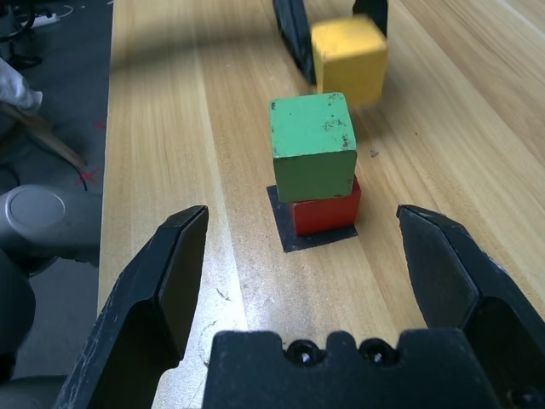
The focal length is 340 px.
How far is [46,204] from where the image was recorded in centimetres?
41.5

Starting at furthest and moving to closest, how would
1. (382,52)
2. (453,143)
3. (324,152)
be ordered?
(453,143) → (382,52) → (324,152)

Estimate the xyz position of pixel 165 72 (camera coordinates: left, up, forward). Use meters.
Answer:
(0.101, 0.129, 0.325)

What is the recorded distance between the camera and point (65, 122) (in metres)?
1.426

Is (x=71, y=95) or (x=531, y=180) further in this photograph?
(x=71, y=95)

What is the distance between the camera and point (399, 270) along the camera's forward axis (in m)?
0.198

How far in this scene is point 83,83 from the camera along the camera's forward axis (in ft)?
5.152

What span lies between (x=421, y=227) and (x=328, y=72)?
5.66 inches

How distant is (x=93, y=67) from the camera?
1631 mm

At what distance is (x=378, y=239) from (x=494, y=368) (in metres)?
0.140

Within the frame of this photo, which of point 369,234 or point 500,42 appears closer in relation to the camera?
point 369,234

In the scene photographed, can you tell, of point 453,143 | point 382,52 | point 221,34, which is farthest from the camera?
point 221,34

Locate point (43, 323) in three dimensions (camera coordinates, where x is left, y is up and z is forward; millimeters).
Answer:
(668, -353, 984)

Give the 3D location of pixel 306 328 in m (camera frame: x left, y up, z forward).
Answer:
(-0.021, -0.069, 0.187)

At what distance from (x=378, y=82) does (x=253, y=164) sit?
0.342ft

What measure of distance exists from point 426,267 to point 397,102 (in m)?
0.211

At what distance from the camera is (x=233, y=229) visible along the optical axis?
226mm

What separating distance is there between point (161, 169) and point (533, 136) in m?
0.276

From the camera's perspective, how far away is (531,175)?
8.74 inches

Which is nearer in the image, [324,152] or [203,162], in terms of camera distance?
[324,152]

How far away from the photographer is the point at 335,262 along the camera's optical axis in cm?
20.6

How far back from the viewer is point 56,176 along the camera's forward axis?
126.9cm

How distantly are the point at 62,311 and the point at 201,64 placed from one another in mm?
987
